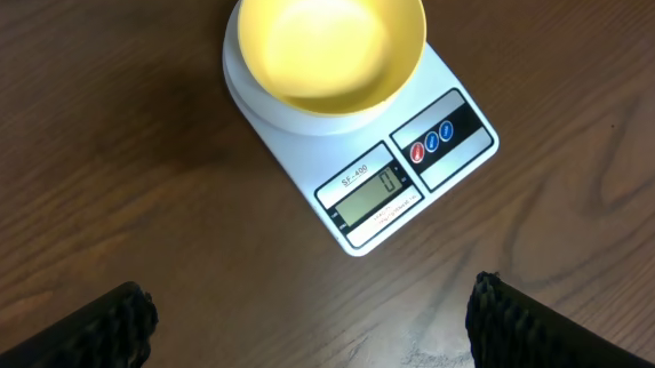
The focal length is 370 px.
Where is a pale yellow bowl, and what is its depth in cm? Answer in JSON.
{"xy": [333, 17], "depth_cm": 28.0}
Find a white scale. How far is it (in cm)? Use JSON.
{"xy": [373, 170], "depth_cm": 28.3}
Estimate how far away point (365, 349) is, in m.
0.283
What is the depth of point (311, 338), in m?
0.284
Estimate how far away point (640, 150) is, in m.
0.310
